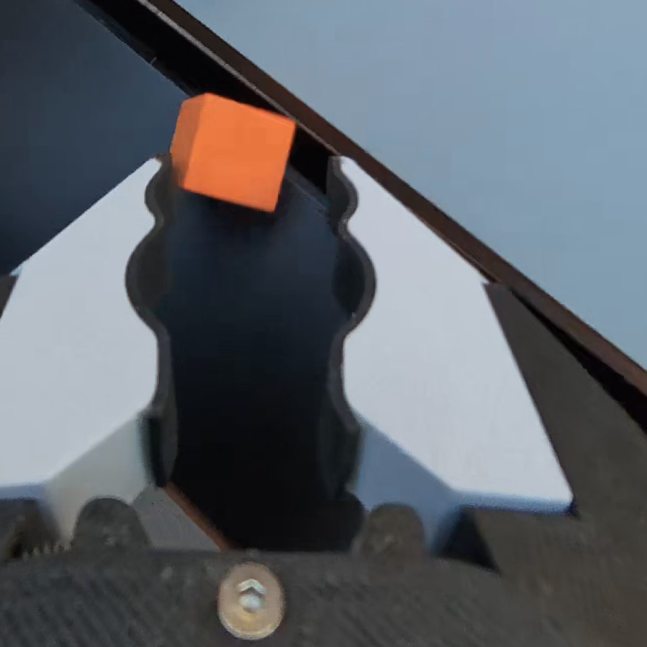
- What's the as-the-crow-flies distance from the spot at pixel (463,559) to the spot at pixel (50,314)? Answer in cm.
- I'd say 6.3 centimeters.
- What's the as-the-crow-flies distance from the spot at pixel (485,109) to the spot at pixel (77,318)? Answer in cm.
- I'd say 13.2 centimeters.
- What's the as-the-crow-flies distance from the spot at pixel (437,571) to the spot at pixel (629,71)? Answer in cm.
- I'd say 15.8 centimeters.
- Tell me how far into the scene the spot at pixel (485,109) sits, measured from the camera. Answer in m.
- 0.163 meters, roughly.
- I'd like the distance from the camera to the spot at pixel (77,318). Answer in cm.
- It's roughly 8.2 centimeters from the lens.
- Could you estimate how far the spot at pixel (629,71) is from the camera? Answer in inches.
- Maybe 6.3 inches.
